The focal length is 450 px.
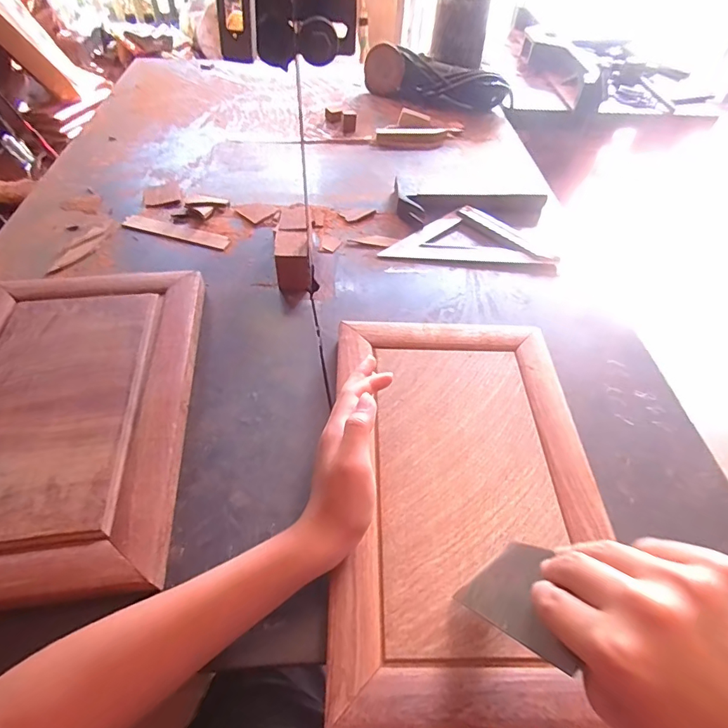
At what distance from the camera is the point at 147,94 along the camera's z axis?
1.012 meters

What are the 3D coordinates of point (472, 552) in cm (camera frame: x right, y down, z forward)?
(8.9, 15.3, 36.4)

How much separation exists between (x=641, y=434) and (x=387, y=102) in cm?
89.8

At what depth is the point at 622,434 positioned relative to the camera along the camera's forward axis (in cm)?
47.4

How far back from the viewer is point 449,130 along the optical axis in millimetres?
919

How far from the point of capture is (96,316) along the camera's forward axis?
510mm

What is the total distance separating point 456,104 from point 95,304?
34.44 inches

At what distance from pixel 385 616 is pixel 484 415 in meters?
0.207

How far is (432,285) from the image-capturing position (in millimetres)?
615

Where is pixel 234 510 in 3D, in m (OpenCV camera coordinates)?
(-0.118, 0.133, 0.406)

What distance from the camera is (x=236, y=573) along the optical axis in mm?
307

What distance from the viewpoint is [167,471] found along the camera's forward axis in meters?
0.399

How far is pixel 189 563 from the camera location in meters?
0.376

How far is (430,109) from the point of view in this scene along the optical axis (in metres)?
0.993

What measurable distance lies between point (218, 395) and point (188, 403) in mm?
31

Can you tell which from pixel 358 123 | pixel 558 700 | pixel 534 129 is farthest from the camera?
pixel 534 129

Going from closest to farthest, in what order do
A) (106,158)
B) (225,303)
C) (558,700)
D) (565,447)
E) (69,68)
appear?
(558,700)
(565,447)
(225,303)
(106,158)
(69,68)

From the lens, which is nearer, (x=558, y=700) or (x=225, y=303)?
(x=558, y=700)

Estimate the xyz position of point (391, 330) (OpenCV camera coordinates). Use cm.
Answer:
(3.2, -3.9, 51.4)

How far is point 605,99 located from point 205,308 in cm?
111.9

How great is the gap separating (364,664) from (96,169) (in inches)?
34.11

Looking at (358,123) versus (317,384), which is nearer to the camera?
(317,384)
